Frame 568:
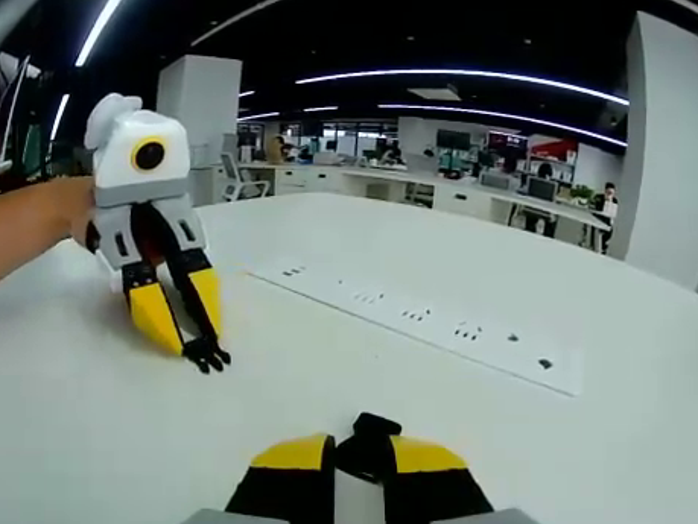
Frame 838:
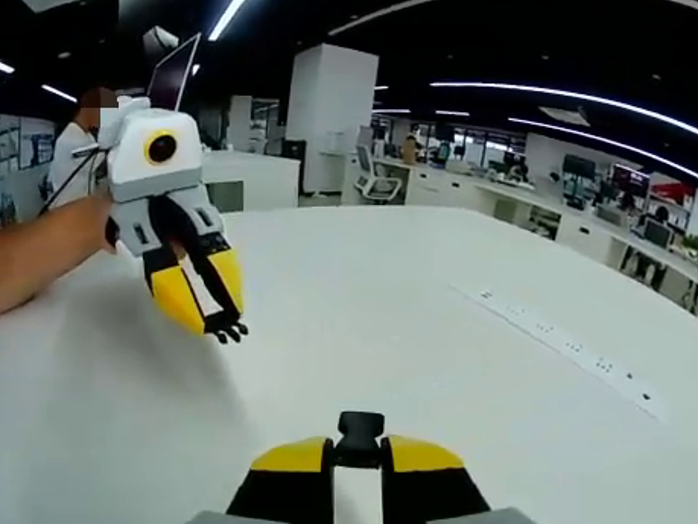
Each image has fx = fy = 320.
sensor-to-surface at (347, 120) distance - 4.572m
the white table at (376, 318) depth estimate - 0.293m
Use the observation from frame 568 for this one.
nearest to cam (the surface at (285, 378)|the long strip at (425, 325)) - The surface at (285, 378)
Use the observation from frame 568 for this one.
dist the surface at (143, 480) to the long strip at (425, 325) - 0.198m
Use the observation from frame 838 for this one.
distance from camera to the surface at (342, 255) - 0.443m
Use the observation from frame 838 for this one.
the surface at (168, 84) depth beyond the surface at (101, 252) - 0.236m
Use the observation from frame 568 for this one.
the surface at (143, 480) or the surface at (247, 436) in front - The surface at (143, 480)
